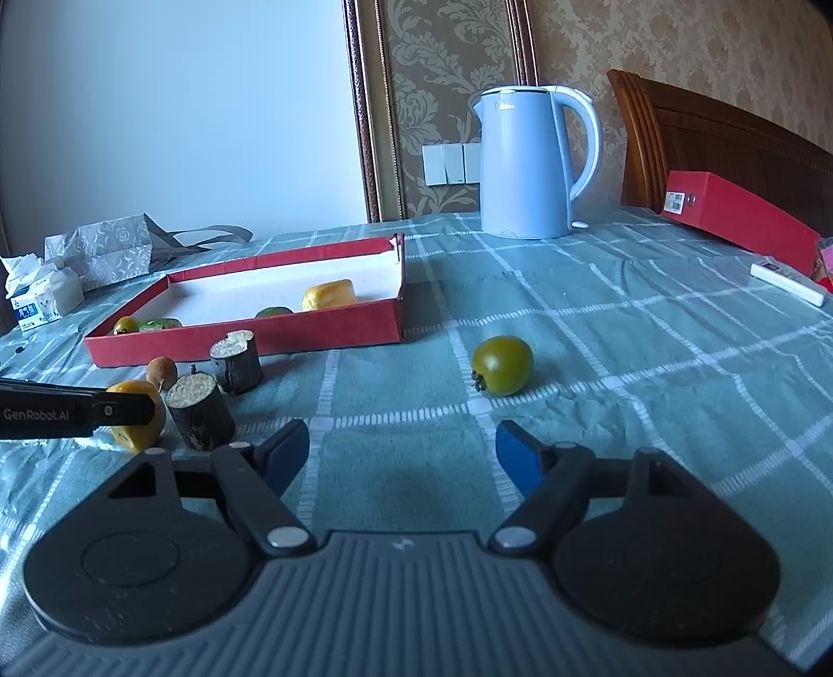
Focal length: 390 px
Tell me if the glossy green tomato located at 501,363 is wider than 2 centimetres. True or false?
Answer:
True.
What's the distance to the glossy green tomato located at 501,363 from the camera position?
Answer:
20.7 centimetres.
distance camera the red box located at 712,205
Answer:
43.4 centimetres.
From the camera, how far is the blue kettle?
Answer:
51.1 centimetres.
